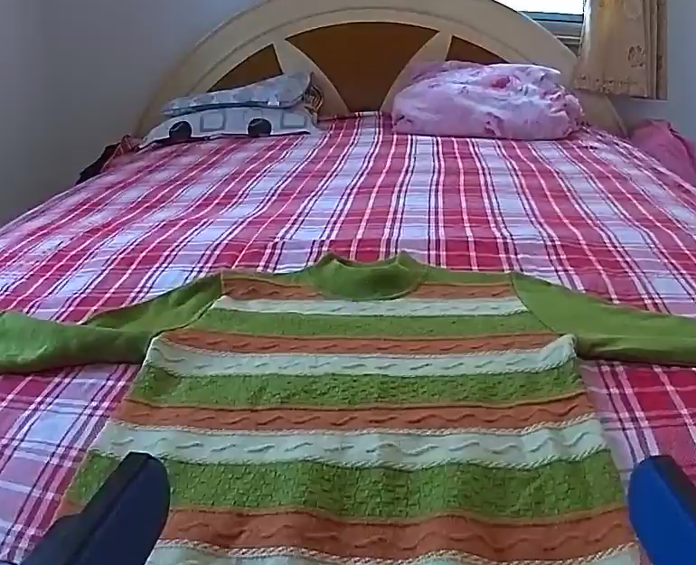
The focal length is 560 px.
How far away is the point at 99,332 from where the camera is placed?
57.1 cm

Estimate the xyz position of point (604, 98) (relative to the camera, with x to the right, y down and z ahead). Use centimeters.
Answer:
(101.5, -75.2, 198.9)

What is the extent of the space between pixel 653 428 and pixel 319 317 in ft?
1.20

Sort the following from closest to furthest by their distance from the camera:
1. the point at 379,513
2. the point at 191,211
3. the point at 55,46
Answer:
the point at 379,513
the point at 191,211
the point at 55,46

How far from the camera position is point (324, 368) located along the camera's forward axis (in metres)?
0.52

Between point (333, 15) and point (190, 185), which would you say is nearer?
point (190, 185)

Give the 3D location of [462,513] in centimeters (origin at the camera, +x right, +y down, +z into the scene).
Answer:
(7.3, 15.1, 33.7)

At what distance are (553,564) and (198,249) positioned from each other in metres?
0.72

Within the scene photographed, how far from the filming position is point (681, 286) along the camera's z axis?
64.4 centimetres

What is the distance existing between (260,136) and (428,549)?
1684mm

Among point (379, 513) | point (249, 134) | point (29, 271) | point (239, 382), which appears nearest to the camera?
point (379, 513)

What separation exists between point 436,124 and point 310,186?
2.099 ft

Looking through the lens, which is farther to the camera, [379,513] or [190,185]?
[190,185]

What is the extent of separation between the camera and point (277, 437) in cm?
42.3

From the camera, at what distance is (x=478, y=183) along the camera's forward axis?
112.3cm

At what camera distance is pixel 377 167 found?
1.28 metres

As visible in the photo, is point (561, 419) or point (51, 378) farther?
point (51, 378)

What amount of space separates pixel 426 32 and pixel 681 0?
1.11 metres

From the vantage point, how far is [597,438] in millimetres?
386

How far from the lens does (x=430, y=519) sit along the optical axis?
0.34 m

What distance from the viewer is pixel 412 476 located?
14.82 inches

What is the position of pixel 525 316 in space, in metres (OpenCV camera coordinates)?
(0.190, 0.037, 0.578)

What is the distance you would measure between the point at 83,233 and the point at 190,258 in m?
0.31
